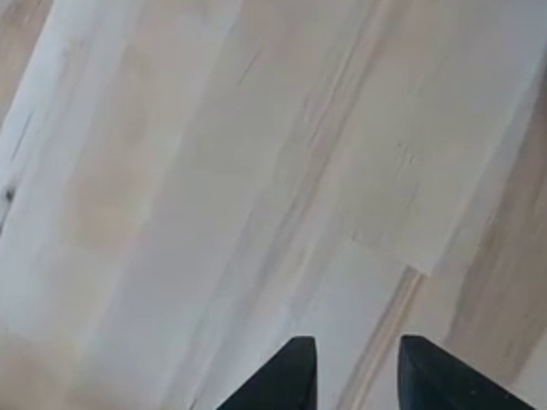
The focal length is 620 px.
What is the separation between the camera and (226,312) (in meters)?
0.30

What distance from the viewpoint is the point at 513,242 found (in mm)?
272

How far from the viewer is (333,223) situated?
0.948 feet

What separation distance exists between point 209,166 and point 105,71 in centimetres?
7.0

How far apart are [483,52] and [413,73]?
0.105 feet

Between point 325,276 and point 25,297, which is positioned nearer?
point 325,276

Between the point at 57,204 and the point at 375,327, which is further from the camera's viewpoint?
the point at 57,204

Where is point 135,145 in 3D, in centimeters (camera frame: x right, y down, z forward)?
(-6.7, -2.9, 30.9)

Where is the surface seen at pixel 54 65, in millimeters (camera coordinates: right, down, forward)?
(-108, -68, 318)

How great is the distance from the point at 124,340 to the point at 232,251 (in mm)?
73

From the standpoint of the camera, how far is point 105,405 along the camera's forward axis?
0.31 m

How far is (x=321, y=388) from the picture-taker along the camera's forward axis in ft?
0.95

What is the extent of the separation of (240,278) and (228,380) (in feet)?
0.17

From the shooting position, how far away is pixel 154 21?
12.09 inches

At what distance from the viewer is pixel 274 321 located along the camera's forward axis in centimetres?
29.4

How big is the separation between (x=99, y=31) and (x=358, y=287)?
177 millimetres

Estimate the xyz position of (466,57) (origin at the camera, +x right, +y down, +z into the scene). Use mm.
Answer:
(87, -66, 278)

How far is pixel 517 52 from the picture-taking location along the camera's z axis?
0.27m

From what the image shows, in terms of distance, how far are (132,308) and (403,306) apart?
134mm

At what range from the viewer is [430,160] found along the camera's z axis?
0.919ft
